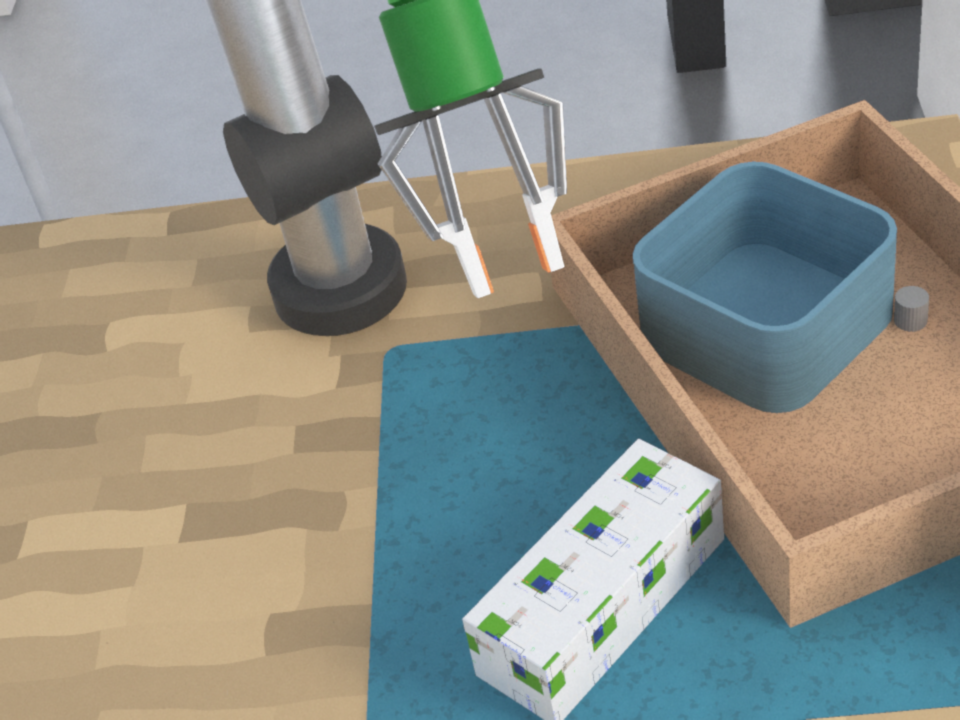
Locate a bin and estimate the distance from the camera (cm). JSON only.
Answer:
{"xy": [768, 276], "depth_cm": 133.5}

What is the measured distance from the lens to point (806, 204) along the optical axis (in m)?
1.300

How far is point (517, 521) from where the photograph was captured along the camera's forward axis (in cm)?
119.1

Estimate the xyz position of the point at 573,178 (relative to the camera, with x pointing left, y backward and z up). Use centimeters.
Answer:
(-8.5, -147.6, 16.6)

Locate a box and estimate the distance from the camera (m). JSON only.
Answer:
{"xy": [595, 580], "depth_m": 1.060}

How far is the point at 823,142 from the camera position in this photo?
1372mm

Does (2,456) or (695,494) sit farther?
(2,456)

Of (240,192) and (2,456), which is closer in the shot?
(2,456)

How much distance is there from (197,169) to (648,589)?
5.873 feet

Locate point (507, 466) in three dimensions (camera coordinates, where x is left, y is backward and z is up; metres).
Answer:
(-0.021, -1.232, -0.081)

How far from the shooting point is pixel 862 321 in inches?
48.81

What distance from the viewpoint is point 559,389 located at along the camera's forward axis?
1.283 m

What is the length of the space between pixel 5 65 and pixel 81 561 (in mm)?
2033

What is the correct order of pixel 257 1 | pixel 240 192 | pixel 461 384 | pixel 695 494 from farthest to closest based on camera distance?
pixel 240 192, pixel 461 384, pixel 257 1, pixel 695 494

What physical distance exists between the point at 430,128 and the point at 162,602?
437 mm

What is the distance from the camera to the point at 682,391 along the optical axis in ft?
3.800

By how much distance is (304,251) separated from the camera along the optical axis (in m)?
1.333

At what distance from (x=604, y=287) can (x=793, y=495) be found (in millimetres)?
218

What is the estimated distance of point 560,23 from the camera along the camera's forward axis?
287.4 centimetres
